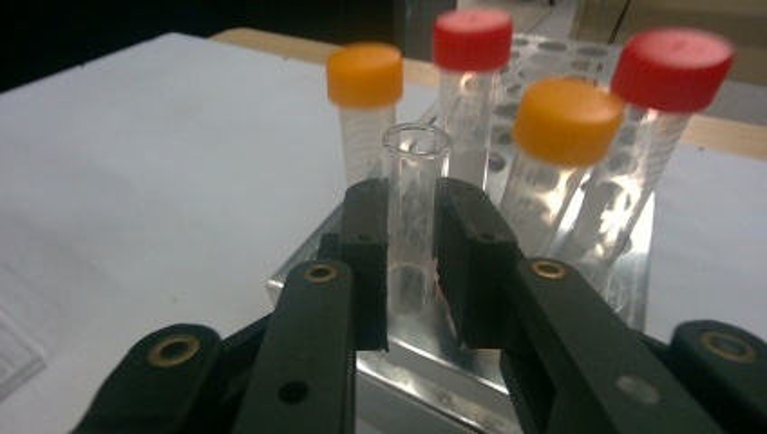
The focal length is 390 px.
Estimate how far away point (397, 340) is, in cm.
10.6
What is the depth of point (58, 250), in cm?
23.4
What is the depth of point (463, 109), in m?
0.113
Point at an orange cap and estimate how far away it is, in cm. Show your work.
Location: (362, 67)
Edges: (328, 75), (402, 75)
Size in pixels = 402 - 328 = 74 px
Actual size ≈ 2.0 cm
Distance = focal length · actual size / size in pixels = 390 · 2.0 / 74 = 10.5 cm
